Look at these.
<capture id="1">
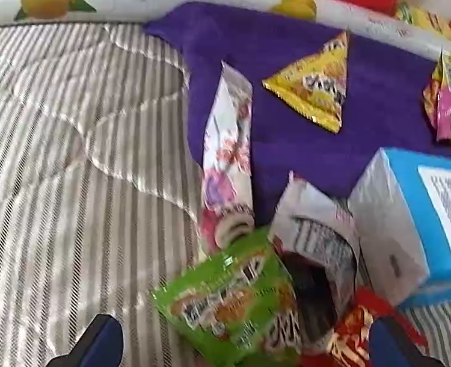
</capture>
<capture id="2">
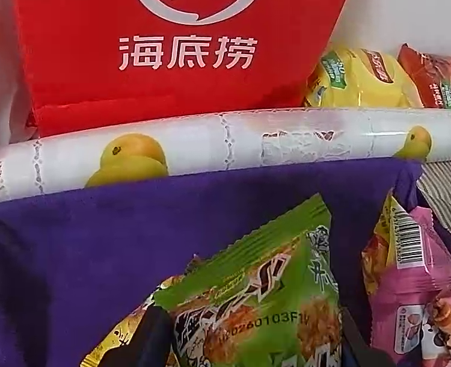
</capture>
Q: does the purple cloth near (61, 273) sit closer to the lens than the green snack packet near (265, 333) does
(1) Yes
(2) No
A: 2
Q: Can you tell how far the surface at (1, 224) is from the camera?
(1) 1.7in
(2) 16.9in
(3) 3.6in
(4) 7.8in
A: 4
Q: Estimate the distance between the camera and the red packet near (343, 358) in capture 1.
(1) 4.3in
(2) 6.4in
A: 2
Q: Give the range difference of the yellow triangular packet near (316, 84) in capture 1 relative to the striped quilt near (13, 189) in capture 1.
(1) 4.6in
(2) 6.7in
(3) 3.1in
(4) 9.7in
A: 3
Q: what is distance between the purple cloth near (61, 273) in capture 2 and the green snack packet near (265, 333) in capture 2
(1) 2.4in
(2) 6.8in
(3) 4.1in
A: 2
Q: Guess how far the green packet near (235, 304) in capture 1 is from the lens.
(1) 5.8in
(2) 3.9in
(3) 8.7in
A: 1
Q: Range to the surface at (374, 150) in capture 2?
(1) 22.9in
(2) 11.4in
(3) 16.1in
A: 2
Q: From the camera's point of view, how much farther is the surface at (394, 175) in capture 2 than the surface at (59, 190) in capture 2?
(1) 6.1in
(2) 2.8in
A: 2
